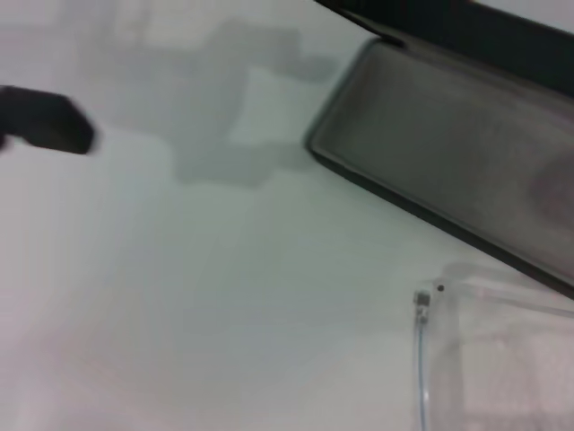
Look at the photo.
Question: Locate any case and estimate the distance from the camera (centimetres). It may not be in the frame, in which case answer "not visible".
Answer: column 447, row 153, 23.6 cm

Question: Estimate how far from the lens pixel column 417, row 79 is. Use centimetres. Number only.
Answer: 25.1

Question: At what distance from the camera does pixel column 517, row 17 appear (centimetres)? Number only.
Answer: 16.8

